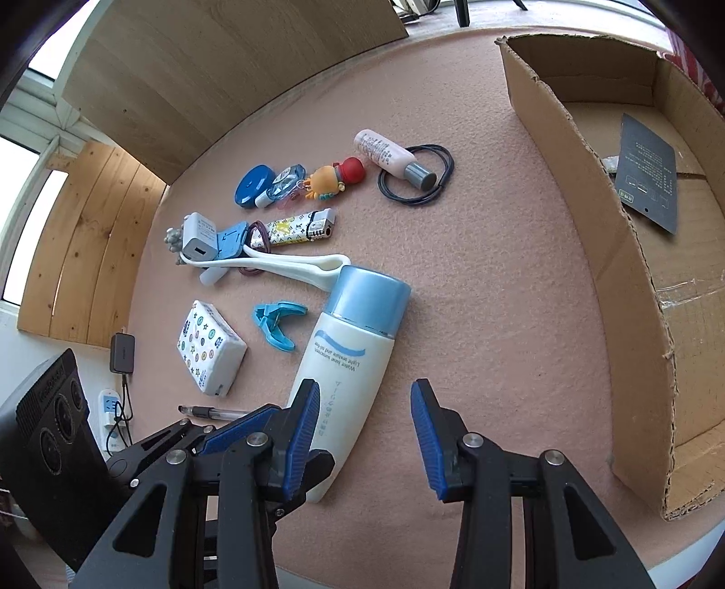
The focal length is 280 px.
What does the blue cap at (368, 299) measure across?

The physical width of the blue cap at (368, 299) comes out to 1.5 in.

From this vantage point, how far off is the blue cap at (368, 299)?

The blue cap at (368, 299) lies at roughly 5.4 in from the camera.

